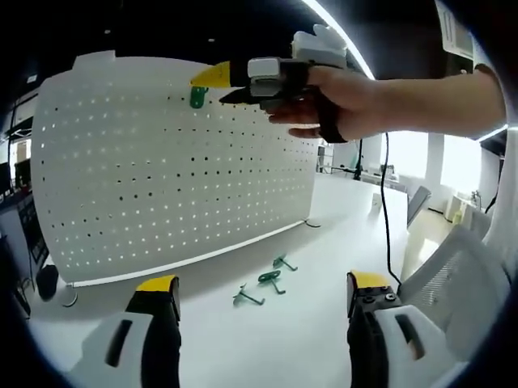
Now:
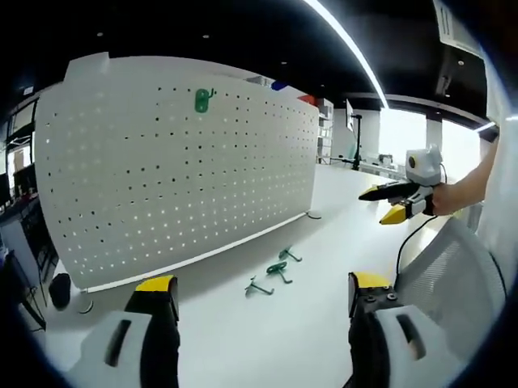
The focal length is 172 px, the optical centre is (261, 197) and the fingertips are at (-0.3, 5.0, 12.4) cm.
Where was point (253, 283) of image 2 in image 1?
[242, 292]
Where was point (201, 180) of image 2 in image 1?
[195, 179]
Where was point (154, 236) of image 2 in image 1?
[142, 234]
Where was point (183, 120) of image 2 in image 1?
[178, 116]
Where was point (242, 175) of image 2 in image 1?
[237, 177]
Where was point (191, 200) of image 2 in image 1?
[183, 199]
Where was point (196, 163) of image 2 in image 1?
[190, 161]
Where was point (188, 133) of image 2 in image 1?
[182, 130]
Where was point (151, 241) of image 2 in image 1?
[139, 239]
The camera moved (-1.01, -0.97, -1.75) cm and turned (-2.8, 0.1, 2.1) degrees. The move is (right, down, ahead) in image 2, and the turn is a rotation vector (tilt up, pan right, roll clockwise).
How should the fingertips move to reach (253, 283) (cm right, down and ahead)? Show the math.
Same point in image 1: (242, 292)
Lens distortion: too large to triangulate
Depth by eye ≈ 28.5 cm
Right of the camera ≈ -1.5 cm
Down from the camera ≈ 15.8 cm
From the fingertips = (right, down, depth) - fingertips = (-1.5, 15.8, 28.5) - (-0.3, 5.0, 12.4) = (-1.2, 10.8, 16.1) cm
Would the fingertips close on that exact spot? no
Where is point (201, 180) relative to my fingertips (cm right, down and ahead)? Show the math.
Same point in image 1: (195, 179)
Lens distortion: small
Corrected for the turn = (195, 179) rotated by (2.8, -0.1, -2.1) degrees = (193, 173)
Disparity in x = 193 - 201 = -8 px, too small to triangulate
Depth by eye ≈ 30.1 cm
Right of the camera ≈ -11.0 cm
Down from the camera ≈ -3.0 cm
From the fingertips = (right, down, depth) - fingertips = (-11.0, -3.0, 30.1) - (-0.3, 5.0, 12.4) = (-10.7, -8.0, 17.7) cm
Would the fingertips close on that exact spot? no
